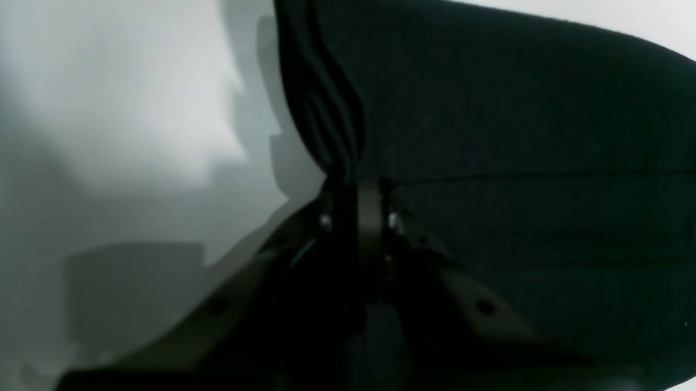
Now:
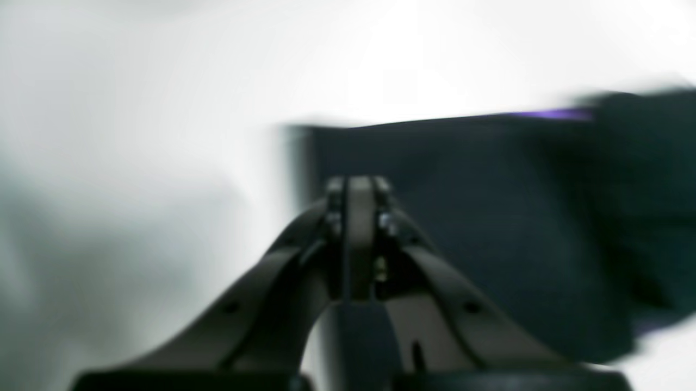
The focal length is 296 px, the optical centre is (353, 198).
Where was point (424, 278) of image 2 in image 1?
on the gripper
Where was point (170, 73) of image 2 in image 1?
out of view
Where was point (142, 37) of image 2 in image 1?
out of view
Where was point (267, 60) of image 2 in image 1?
out of view
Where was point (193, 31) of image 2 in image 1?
out of view
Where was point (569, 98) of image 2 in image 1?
out of view
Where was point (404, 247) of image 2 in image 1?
on the gripper
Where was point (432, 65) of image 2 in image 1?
out of view
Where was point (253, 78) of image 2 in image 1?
out of view
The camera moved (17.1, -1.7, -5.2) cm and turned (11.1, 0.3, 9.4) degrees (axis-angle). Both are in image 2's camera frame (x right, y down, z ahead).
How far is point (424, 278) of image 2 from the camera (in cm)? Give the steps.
Match in image 1: it moves with the camera, so can't triangulate
Estimated depth: about 7.1 cm
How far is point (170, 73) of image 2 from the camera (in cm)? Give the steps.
Match in image 1: out of view, so can't triangulate
Estimated depth: about 21.3 cm
